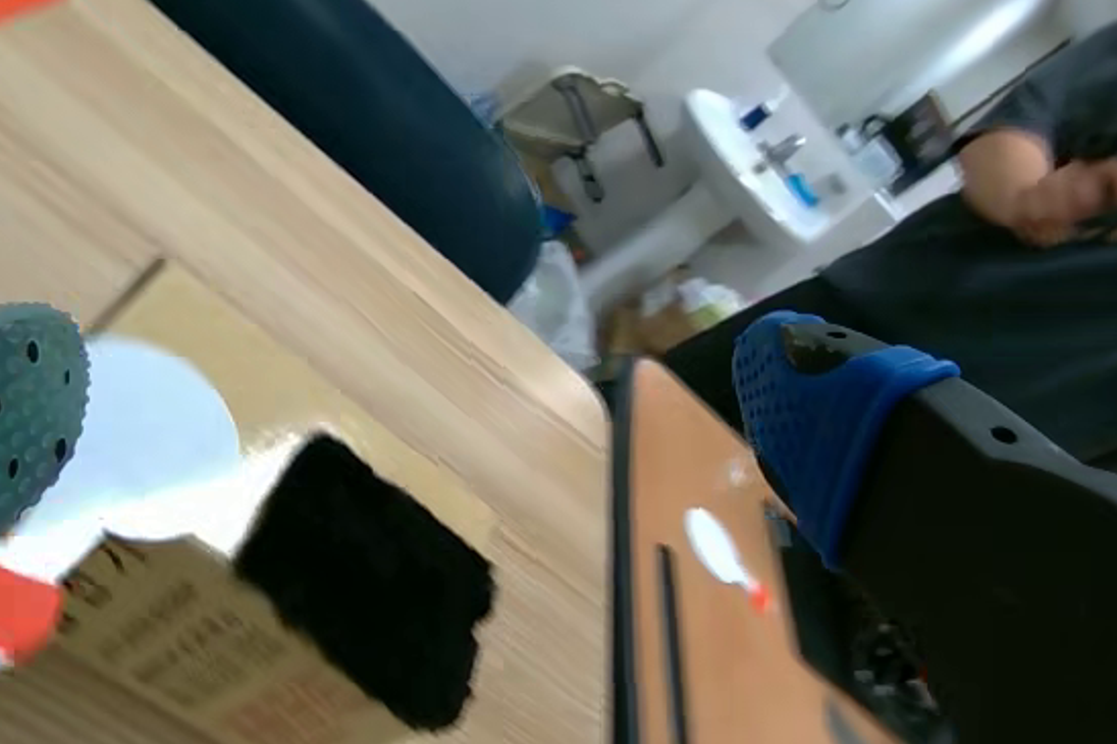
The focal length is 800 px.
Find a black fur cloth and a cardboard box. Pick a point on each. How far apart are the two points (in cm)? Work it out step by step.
Black fur cloth: at (363, 573), depth: about 27.0 cm
Cardboard box: at (160, 618), depth: about 26.8 cm
Offset across the image: about 7.0 cm
Depth offset = 27.0 - 26.8 = 0.2 cm
Straight-line distance = sqrt(offset across the image^2 + depth offset^2) = sqrt(7.0^2 + 0.2^2) = 7.0 cm
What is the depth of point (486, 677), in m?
0.431
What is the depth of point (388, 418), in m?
0.494
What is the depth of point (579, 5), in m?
2.137
